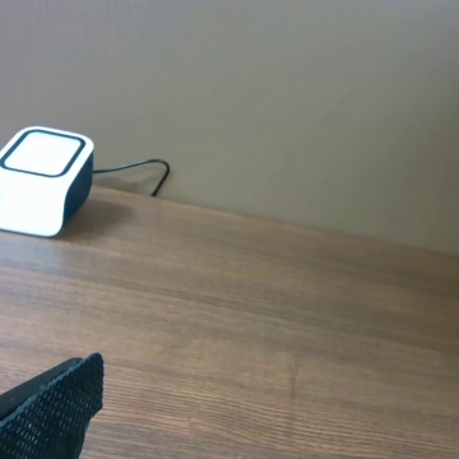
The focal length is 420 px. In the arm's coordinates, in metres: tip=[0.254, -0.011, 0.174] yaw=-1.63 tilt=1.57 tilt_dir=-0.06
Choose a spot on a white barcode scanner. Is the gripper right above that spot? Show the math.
White barcode scanner: pixel (33, 185)
Spot straight below the gripper: below the image
Gap right in the image: about -0.256 m
Gap up in the image: about 0.344 m
Image right, in the arm's axes = (cos(yaw), sin(yaw)) = (cos(-1.63), sin(-1.63)) = (-0.059, -0.998)
Image up, in the arm's axes = (-sin(yaw), cos(yaw)) = (0.998, -0.059)
Move = gap right * image right + gap up * image up = -0.256 * (-0.059, -0.998) + 0.344 * (0.998, -0.059) = (0.358, 0.235) m
Target = tip + move = (0.254, -0.011) + (0.358, 0.235) = (0.612, 0.224) m
Length of the move = sqrt(0.358^2 + 0.235^2) = 0.428 m
Lined up (within 0.02 m)? 0.428 >= 0.02, so no
